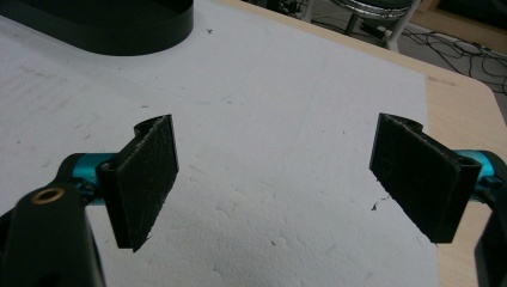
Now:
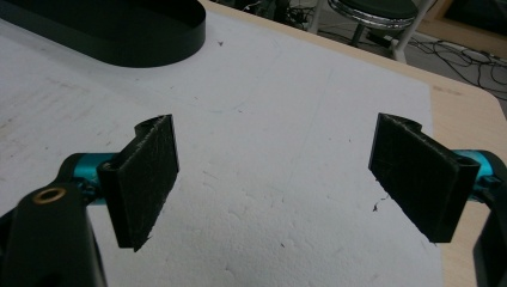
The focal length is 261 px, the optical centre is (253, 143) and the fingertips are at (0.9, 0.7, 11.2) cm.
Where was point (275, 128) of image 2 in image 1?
[266, 120]
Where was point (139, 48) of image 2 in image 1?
[121, 35]
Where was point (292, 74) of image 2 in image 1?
[284, 64]
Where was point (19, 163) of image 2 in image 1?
out of view
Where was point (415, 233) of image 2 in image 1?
[411, 229]
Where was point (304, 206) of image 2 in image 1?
[296, 201]
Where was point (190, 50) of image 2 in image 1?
[177, 38]
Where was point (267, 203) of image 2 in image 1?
[257, 199]
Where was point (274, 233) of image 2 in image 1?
[264, 231]
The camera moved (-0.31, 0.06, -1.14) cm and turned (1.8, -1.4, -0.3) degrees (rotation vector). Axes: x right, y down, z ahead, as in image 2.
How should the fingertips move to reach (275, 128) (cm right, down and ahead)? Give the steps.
Match in image 1: (266, 120)
Lens distortion: small
Without the rotation = (266, 120) rotated by (-1.8, 1.4, 0.3) degrees = (272, 128)
Parallax in x = 272 − 275 = -3 px, too small to triangulate
Depth ≈ 25.1 cm
Right of the camera = (x − centre x) × depth ÷ focal length = (275 − 253) × 25.1 ÷ 261 = 2.1 cm
Down from the camera = (y − centre y) × depth ÷ focal length = (128 − 143) × 25.1 ÷ 261 = -1.4 cm
Offset = (right, down, depth) − fingertips = (2.1, -1.4, 25.1) − (0.9, 0.7, 11.2) = (1.2, -2.1, 13.9) cm
Is that point where the fingertips would close? no
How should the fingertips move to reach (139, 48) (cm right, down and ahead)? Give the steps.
Match in image 1: (121, 35)
Lens distortion: small
Without the rotation = (121, 35) rotated by (-1.8, 1.4, 0.3) degrees = (131, 45)
Parallax in x = 131 − 139 = -8 px, too small to triangulate
Depth ≈ 27.1 cm
Right of the camera = (x − centre x) × depth ÷ focal length = (139 − 253) × 27.1 ÷ 261 = -11.8 cm
Down from the camera = (y − centre y) × depth ÷ focal length = (48 − 143) × 27.1 ÷ 261 = -9.9 cm
Offset = (right, down, depth) − fingertips = (-11.8, -9.9, 27.1) − (0.9, 0.7, 11.2) = (-12.7, -10.6, 15.9) cm
Is that point where the fingertips would close? no
